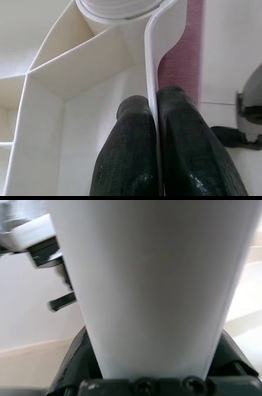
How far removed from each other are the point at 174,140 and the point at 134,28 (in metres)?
0.079

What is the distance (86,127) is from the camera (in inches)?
6.02

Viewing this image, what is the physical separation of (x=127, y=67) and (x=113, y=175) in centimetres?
10.8

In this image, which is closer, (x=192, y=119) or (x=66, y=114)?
(x=192, y=119)

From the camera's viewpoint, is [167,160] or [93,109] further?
[93,109]

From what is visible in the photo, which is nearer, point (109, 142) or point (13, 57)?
point (109, 142)

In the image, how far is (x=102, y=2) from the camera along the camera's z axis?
110 millimetres

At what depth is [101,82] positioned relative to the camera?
16.4 centimetres

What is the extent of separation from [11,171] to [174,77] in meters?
0.100

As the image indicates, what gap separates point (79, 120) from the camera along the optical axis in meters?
0.157

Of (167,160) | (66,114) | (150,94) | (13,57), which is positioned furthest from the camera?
(13,57)

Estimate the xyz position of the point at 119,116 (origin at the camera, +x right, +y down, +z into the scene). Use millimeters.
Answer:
(-4, 6, 86)

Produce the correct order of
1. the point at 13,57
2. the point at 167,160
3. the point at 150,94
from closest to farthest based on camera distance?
the point at 167,160 → the point at 150,94 → the point at 13,57

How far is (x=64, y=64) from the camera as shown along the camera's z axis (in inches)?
5.51

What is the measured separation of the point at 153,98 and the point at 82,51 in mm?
66

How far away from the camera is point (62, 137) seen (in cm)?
15.8

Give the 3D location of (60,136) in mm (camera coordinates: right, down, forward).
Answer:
(-46, 25, 157)

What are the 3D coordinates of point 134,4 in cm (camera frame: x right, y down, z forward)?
(0.2, -4.3, 10.8)

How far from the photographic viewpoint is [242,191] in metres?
0.062

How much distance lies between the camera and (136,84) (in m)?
0.153

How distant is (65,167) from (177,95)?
0.315 ft

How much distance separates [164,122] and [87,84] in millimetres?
101

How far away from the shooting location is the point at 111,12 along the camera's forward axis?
11.6 centimetres
